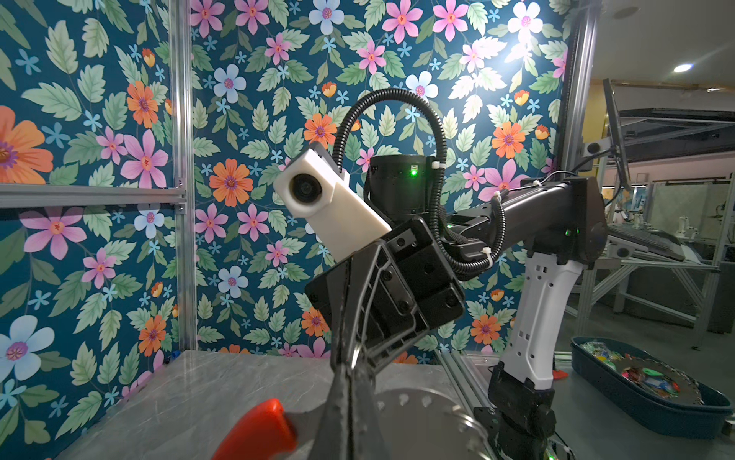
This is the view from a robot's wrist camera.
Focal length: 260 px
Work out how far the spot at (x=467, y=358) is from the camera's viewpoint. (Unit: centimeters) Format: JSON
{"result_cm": 72.6}

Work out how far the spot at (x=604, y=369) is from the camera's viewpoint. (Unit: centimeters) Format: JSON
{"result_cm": 59.6}

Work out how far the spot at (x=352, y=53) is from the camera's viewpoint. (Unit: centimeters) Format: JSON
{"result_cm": 66.8}

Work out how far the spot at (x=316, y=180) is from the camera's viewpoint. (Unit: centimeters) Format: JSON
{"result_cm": 17.0}

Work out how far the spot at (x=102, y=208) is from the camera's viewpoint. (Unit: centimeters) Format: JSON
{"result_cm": 49.2}

